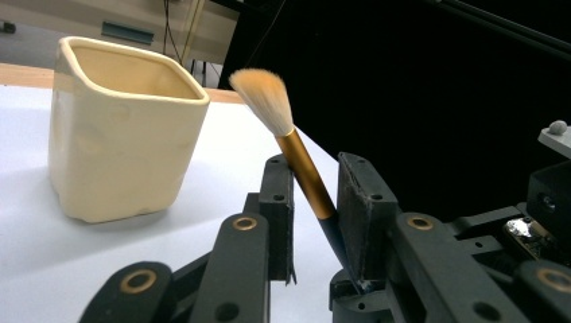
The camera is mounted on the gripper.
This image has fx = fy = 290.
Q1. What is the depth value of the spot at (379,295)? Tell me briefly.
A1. Depth: 129 mm.

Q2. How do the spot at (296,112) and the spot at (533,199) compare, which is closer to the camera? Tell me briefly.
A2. The spot at (533,199), it seems.

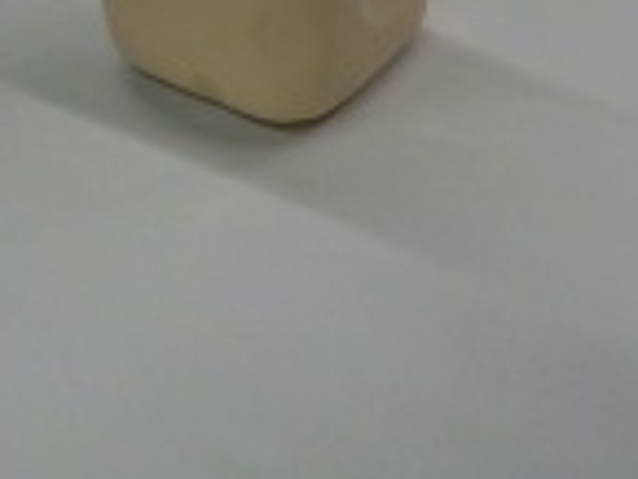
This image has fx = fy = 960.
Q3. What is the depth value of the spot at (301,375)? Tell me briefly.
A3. Depth: 216 mm.

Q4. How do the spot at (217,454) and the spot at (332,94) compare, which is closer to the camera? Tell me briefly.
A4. The spot at (217,454), it seems.

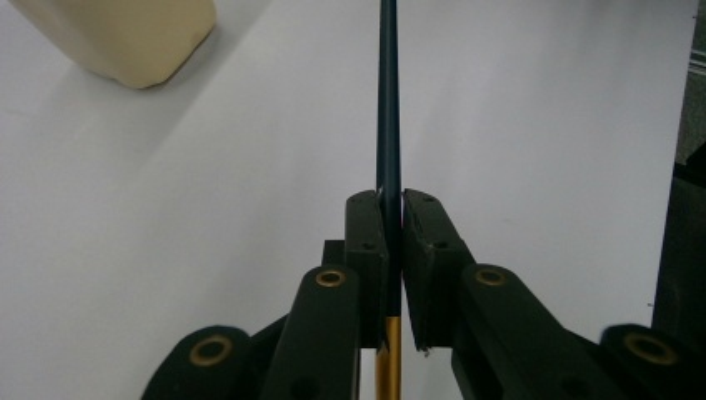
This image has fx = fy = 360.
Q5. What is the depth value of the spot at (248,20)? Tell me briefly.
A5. Depth: 251 mm.

